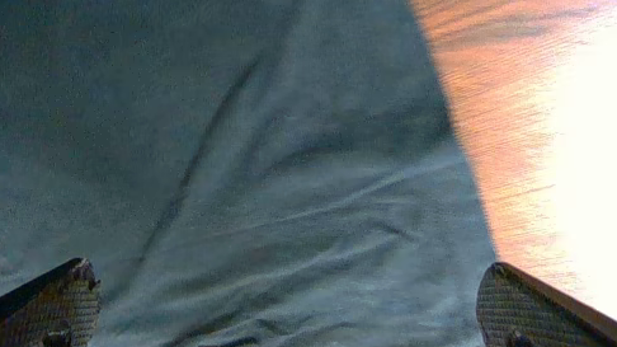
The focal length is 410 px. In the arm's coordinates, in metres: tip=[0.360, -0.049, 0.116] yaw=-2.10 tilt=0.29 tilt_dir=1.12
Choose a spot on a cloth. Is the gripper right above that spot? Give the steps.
Cloth: pixel (166, 108)
Going straight down, the gripper lands at: (361, 95)
Error right in the image ≈ -0.112 m
Error up in the image ≈ -0.022 m
Image right, in the arm's axes = (cos(yaw), sin(yaw)) = (cos(-2.10), sin(-2.10)) = (-0.505, -0.863)
Image up, in the arm's axes = (-sin(yaw), cos(yaw)) = (0.863, -0.505)
Move = error right × image right + error up × image up = -0.112 × (-0.505, -0.863) + (-0.022) × (0.863, -0.505) = (0.038, 0.108) m
Target = tip + move = (0.360, -0.049) + (0.038, 0.108) = (0.398, 0.059) m
Distance to move = √(0.038² + 0.108²) = 0.114 m
Lined up (within 0.02 m)? 0.114 ≥ 0.02, so no
